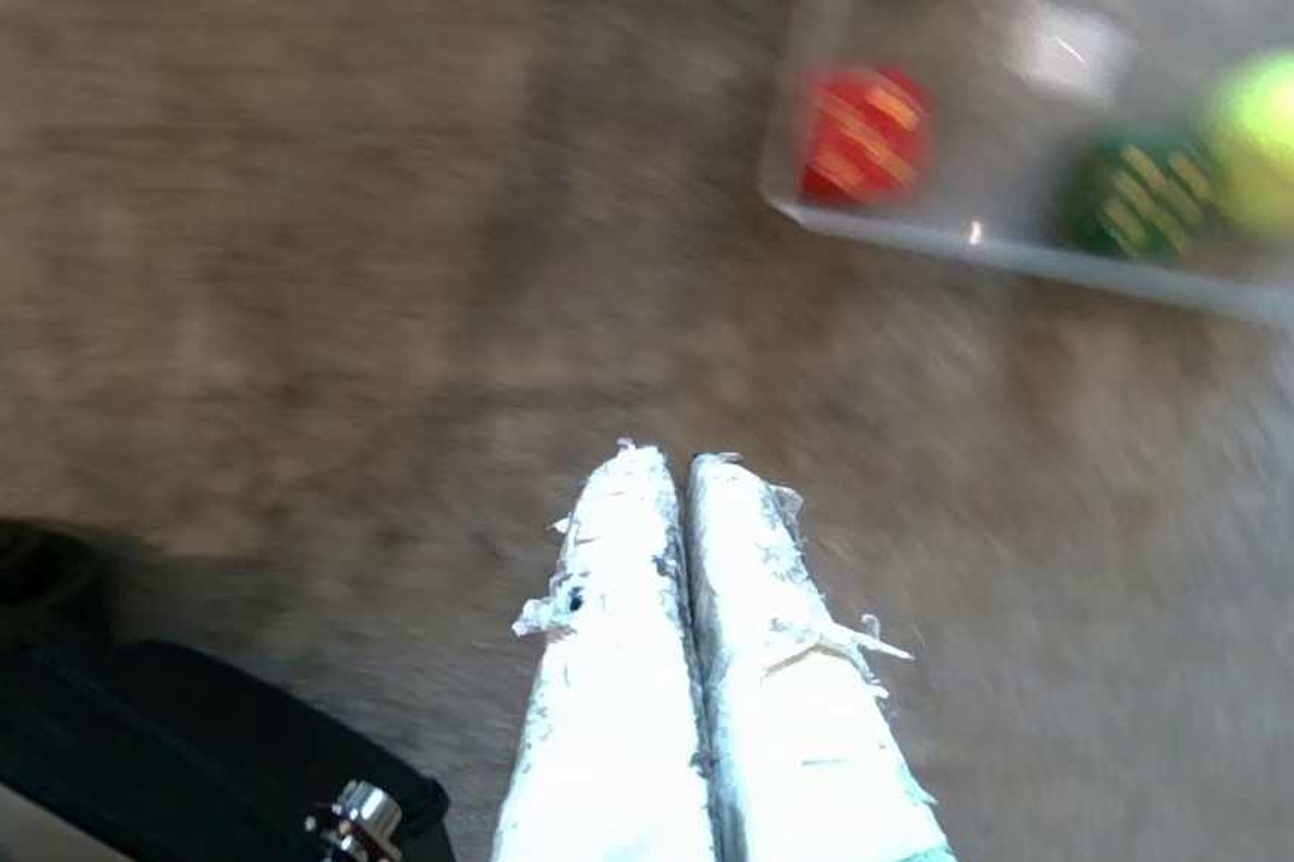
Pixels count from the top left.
The width across the red die works out to 51 mm.
The camera sees the red die at a depth of 393 mm.
